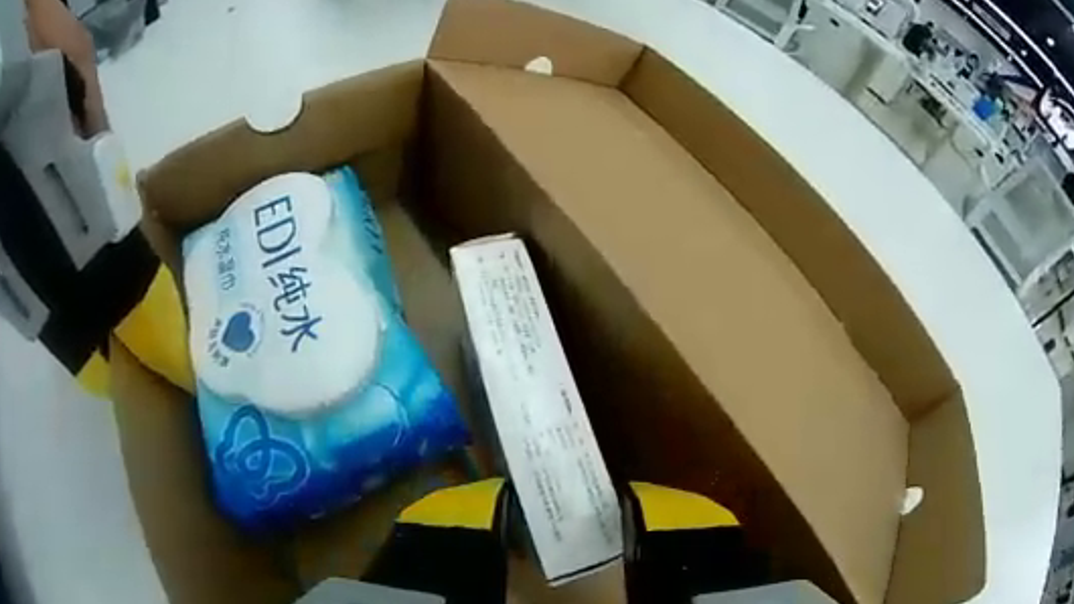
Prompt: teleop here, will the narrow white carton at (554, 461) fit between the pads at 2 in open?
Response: Yes.

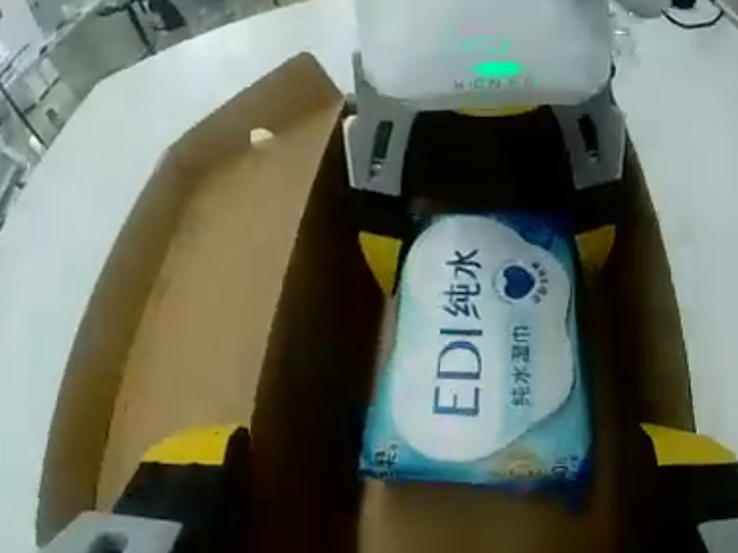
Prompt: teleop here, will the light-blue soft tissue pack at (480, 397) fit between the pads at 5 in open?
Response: Yes.

